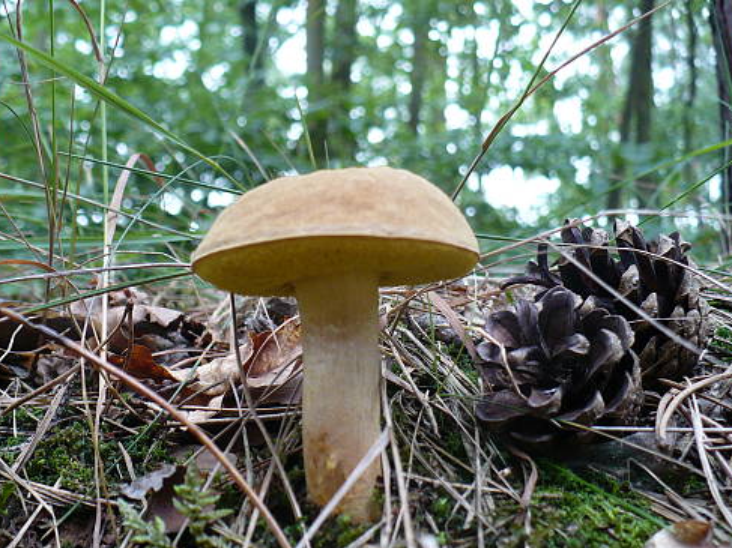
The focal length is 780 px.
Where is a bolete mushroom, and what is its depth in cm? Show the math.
Location: (337, 293)
Edge pixels: (340, 170), (340, 509)
Apparent span = 509 - 170 = 339 px
True span ≈ 7.2 cm
Depth = focal length · true span / apparent span = 780 · 7.2 / 339 = 16.6 cm
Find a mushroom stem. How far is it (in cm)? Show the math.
Location: (340, 388)
Edge pixels: (337, 277), (346, 514)
Apparent span = √((346 - 337)² + (514 - 277)²) = 237 px
True span ≈ 5.3 cm
Depth = focal length · true span / apparent span = 780 · 5.3 / 237 = 17.4 cm
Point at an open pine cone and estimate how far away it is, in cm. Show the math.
Location: (638, 287)
Edge pixels: (562, 239), (707, 344)
Apparent span = √((707 - 562)² + (344 - 239)²) = 179 px
True span ≈ 4.8 cm
Depth = focal length · true span / apparent span = 780 · 4.8 / 179 = 20.9 cm
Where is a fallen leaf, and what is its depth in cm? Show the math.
Location: (167, 490)
Edge pixels: (146, 505), (232, 454)
Apparent span = √((232 - 146)² + (505 - 454)²) = 100 px
True span ≈ 2.4 cm
Depth = focal length · true span / apparent span = 780 · 2.4 / 100 = 18.7 cm
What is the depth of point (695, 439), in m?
0.185
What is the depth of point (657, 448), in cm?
18.1
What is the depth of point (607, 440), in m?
0.188
